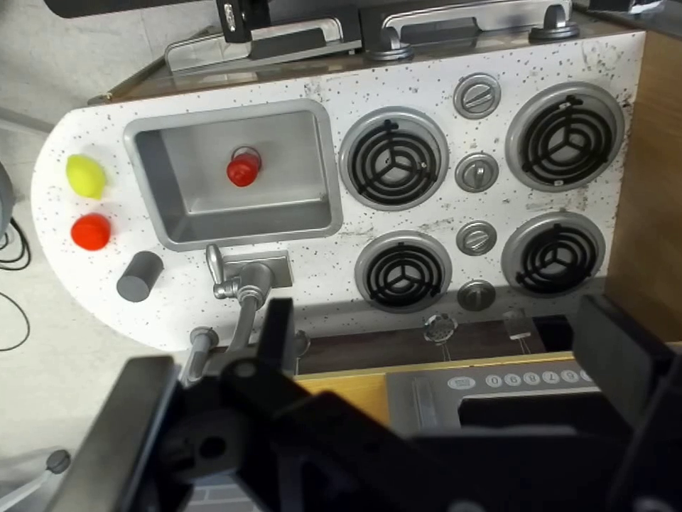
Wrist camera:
What's the range from the camera to the spot at pixel (200, 178), in centimetres? Leave out the unit.
72.3
Estimate, in the real 3D scene, the distance from the spot at pixel (200, 178) to the spot at pixel (136, 161). (in centimetres) Leave out the unit.
10.1
The spot at pixel (101, 313) or the spot at pixel (136, 161): which one is farther away from the camera?
spot at pixel (101, 313)
